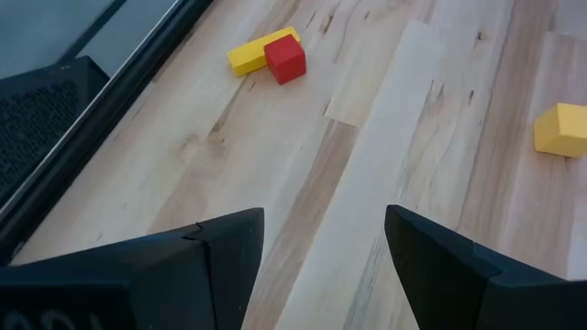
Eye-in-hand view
The yellow block seen at (561, 125): offset from the fingertips, in the hand frame? Use mm. Just the number. Use signs: + is right and up and forward. Answer: [193, 9, 128]
I want to know the distance between the gripper fingertips and the red cube. Use mm. Just the number. Answer: 215
